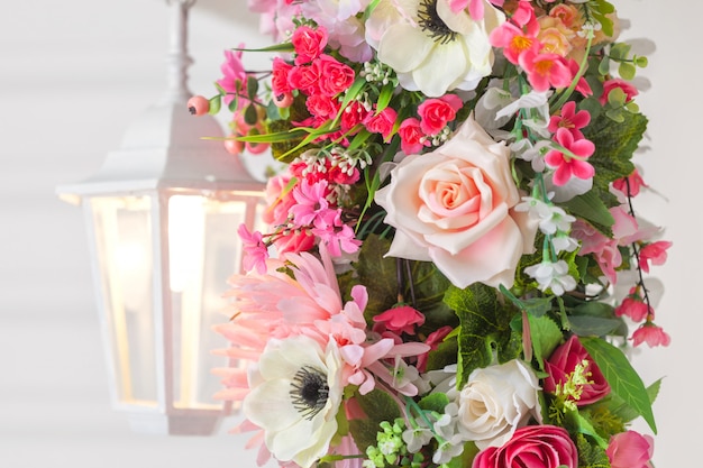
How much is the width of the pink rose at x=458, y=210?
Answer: About 9.0 cm
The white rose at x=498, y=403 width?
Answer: About 5.6 cm
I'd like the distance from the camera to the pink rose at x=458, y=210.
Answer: About 71.3 cm
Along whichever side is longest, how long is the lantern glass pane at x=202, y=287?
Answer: About 16.6 cm
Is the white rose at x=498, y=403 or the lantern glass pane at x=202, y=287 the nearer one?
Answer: The white rose
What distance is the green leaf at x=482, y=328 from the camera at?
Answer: About 76.2 cm
